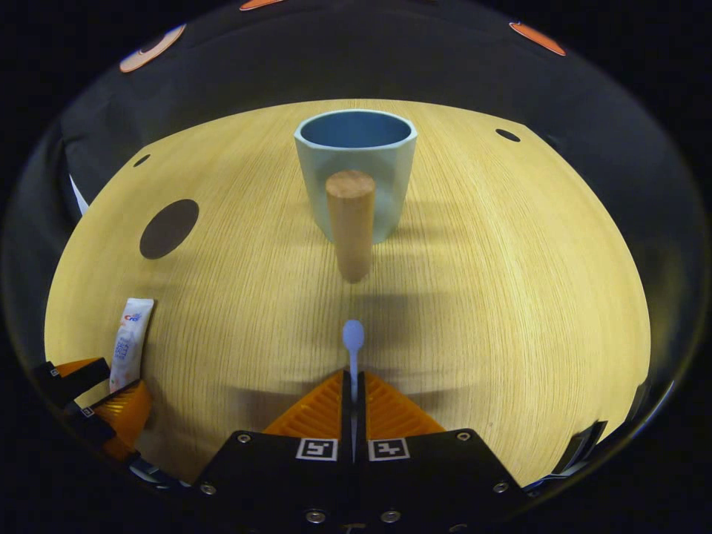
Give me the depth of point (423, 389). Round it. Spell it out.
thirteen centimetres

Give me the depth of point (485, 311). Round it. Spell it out.
fifteen centimetres

Give me the depth of point (370, 416). Round it. Spell it out.
nine centimetres

Give me the depth of point (291, 104). Round it. Spell it out.
thirty-nine centimetres

